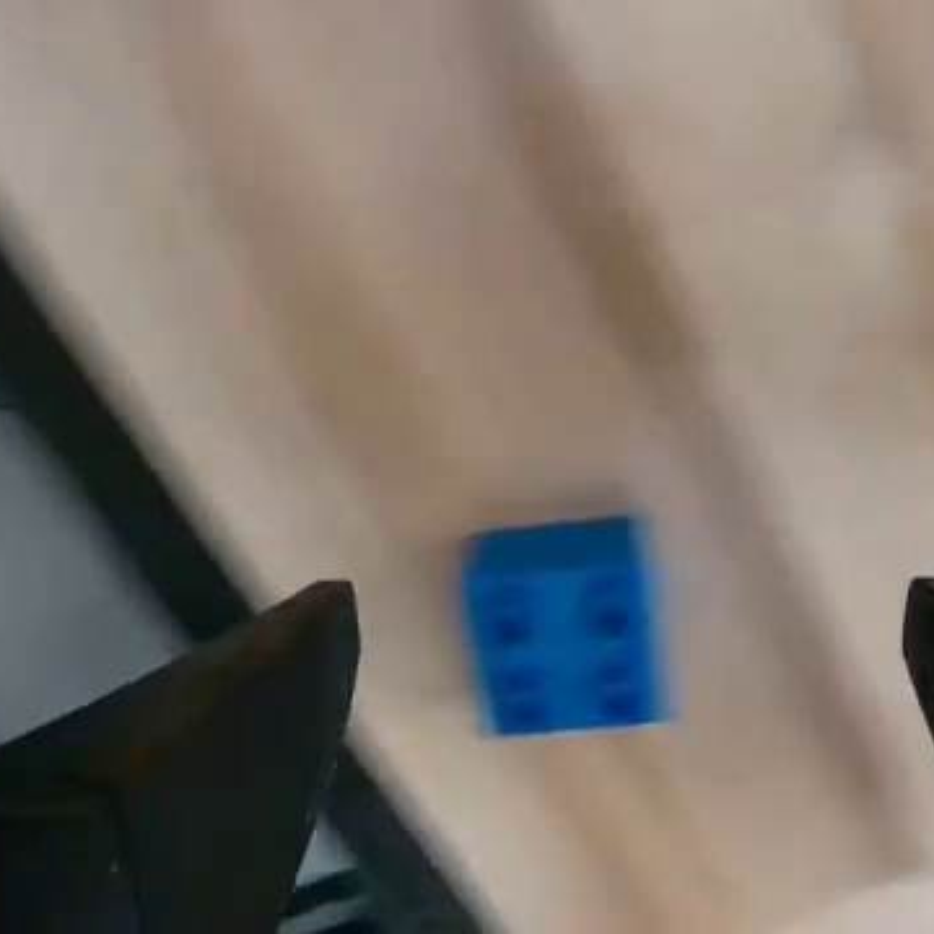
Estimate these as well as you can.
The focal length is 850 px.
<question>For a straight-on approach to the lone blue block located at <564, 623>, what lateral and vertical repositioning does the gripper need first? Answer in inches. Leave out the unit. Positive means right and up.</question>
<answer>-0.4, -0.7</answer>
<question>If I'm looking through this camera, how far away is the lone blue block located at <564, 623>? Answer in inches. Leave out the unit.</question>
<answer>5.6</answer>
